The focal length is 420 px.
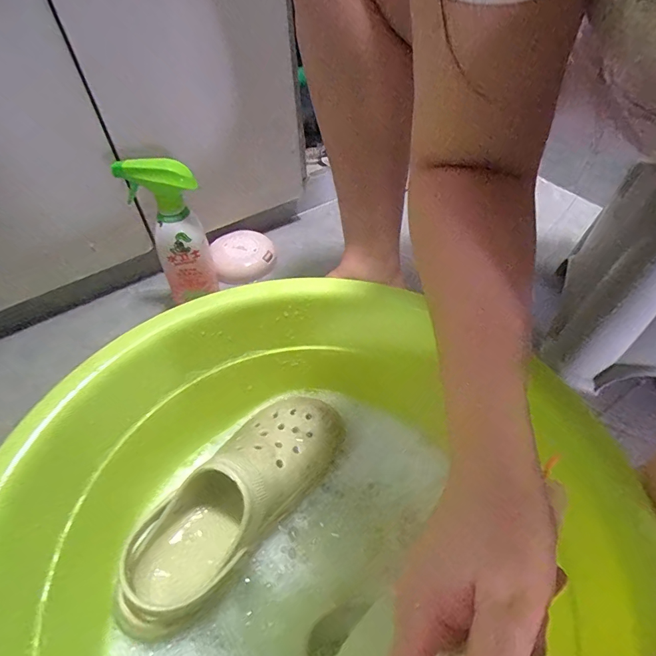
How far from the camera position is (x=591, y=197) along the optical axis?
82.6cm

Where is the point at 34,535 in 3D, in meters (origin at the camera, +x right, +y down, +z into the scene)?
(-0.216, 0.153, 0.305)

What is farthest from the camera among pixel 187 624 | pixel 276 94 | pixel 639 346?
pixel 276 94

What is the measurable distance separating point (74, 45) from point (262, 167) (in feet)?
1.015

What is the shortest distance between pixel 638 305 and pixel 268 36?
1.917 feet

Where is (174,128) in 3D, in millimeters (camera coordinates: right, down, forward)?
(-248, -324, 672)

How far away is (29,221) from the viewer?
0.561 meters

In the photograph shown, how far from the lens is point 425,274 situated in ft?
1.025

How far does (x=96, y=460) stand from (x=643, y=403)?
2.088 ft

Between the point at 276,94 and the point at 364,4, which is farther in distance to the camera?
the point at 276,94

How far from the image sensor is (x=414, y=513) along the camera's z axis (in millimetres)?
418

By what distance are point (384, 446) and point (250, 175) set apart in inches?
20.46

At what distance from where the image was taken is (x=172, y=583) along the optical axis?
37.2 centimetres

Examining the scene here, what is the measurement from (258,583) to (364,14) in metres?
0.533

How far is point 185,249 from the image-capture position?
0.575 meters

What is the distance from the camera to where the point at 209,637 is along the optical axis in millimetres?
356

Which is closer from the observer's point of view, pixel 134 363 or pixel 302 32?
pixel 134 363

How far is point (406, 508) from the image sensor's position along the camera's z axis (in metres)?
0.422

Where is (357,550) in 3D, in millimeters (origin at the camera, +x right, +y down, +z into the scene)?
(29, 219, 408)

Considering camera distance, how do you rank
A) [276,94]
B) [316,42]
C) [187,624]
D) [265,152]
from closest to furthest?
[187,624]
[316,42]
[276,94]
[265,152]

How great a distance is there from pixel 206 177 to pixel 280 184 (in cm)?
13.1

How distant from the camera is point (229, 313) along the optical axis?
0.415 m
